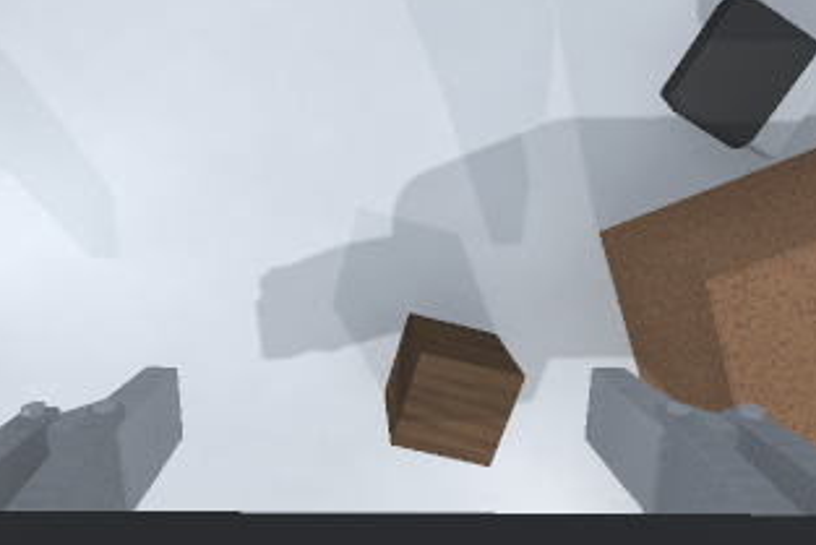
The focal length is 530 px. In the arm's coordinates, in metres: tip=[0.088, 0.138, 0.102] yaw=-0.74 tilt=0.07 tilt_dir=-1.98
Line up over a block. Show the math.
Block: pixel (449, 389)
Going straight down, the gripper lands at: (376, 345)
Gap right in the image: about 0.021 m
Gap up in the image: about 0.000 m
Image right, in the arm's axes = (cos(yaw), sin(yaw)) = (cos(-0.74), sin(-0.74)) = (0.738, -0.674)
Image up, in the arm's axes = (-sin(yaw), cos(yaw)) = (0.674, 0.738)
Move = gap right * image right + gap up * image up = 0.021 * (0.738, -0.674) + 0.000 * (0.674, 0.738) = (0.015, -0.014) m
Target = tip + move = (0.088, 0.138) + (0.015, -0.014) = (0.103, 0.124) m
Distance to move = sqrt(0.015^2 + (-0.014)^2) = 0.021 m
Lined up before moving (within 0.02 m)? 0.021 >= 0.02, so no
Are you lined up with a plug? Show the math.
Plug: pixel (749, 76)
Going straight down, the gripper lands at: (376, 345)
Gap right in the image: about 0.104 m
Gap up in the image: about 0.084 m
Image right, in the arm's axes = (cos(yaw), sin(yaw)) = (cos(-0.74), sin(-0.74)) = (0.738, -0.674)
Image up, in the arm's axes = (-sin(yaw), cos(yaw)) = (0.674, 0.738)
Move = gap right * image right + gap up * image up = 0.104 * (0.738, -0.674) + 0.084 * (0.674, 0.738) = (0.133, -0.008) m
Target = tip + move = (0.088, 0.138) + (0.133, -0.008) = (0.221, 0.130) m
Distance to move = sqrt(0.133^2 + (-0.008)^2) = 0.133 m
Lined up (within 0.02 m)? 0.133 >= 0.02, so no
